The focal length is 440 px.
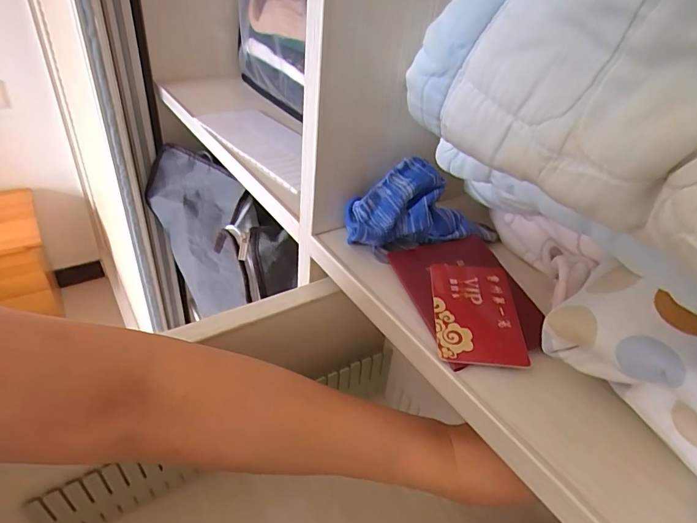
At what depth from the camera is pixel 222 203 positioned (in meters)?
0.69

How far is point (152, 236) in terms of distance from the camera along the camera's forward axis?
767 mm

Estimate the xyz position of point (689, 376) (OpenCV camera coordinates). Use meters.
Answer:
(0.143, 0.048, 0.184)

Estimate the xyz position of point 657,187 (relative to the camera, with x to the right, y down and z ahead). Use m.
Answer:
(0.105, -0.025, 0.149)

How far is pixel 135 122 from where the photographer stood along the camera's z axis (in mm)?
689

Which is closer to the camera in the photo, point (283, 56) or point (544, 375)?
point (544, 375)

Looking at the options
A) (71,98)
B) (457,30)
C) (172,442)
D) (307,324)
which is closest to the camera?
(457,30)

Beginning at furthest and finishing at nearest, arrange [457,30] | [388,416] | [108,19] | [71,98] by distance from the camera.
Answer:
[71,98] → [108,19] → [388,416] → [457,30]

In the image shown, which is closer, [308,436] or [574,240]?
[308,436]

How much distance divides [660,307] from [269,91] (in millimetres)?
551

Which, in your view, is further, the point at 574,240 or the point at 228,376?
the point at 574,240

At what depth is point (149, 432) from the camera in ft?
0.81

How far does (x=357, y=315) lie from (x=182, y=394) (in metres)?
0.18

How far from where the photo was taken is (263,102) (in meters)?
0.64

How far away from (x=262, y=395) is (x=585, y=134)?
215 mm

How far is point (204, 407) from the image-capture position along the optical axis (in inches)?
10.05

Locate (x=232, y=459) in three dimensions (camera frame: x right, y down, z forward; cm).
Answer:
(-7.0, 11.8, 26.3)

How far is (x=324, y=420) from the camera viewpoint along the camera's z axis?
271 mm

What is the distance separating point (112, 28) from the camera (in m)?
0.59

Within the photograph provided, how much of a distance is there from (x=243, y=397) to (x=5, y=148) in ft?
5.09

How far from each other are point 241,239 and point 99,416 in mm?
245

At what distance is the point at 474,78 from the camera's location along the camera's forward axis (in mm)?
184

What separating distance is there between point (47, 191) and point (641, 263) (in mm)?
1705
